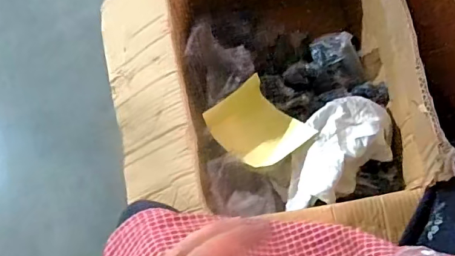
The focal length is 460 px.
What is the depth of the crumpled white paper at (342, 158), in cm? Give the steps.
Edge pixels: (285, 207), (391, 119)
Actual span ≈ 24.6 cm
Span in the image = √((391 - 285)² + (207 - 119)²) = 138 px
Depth = focal length × actual span / span in the image = 460 × 24.6 / 138 = 82.0 cm
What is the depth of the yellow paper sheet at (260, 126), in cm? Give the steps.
Edge pixels: (225, 98), (287, 156)
Actual span ≈ 15.3 cm
Span in the image = √((287 - 225)² + (156 - 98)²) = 85 px
Depth = focal length × actual span / span in the image = 460 × 15.3 / 85 = 82.8 cm
